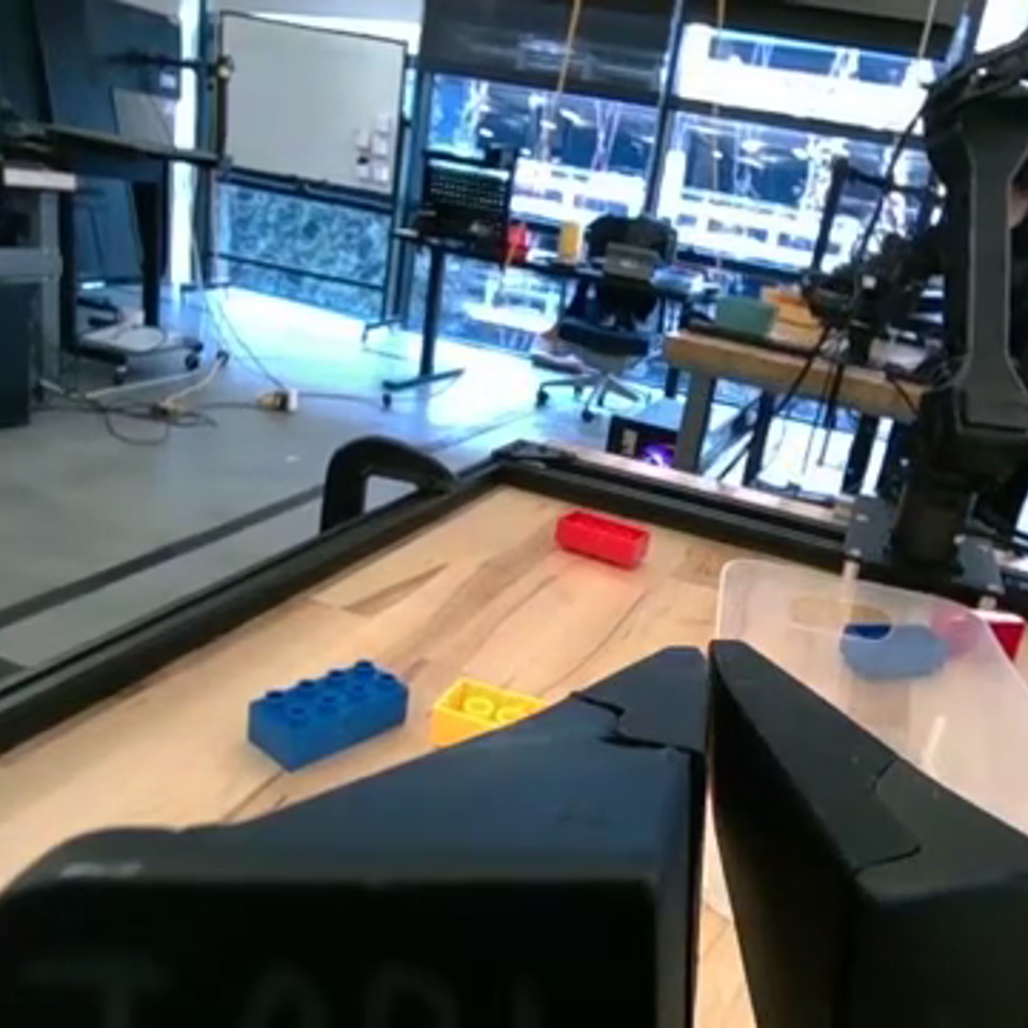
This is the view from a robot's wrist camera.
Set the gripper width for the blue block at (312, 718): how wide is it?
I'd estimate 1.4 inches.
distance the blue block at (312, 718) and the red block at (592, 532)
roughly 12.8 inches
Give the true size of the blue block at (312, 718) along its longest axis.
I'd put the blue block at (312, 718) at 2.6 inches.
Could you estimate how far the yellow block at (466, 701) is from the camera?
The camera is 17.2 inches from the yellow block at (466, 701).
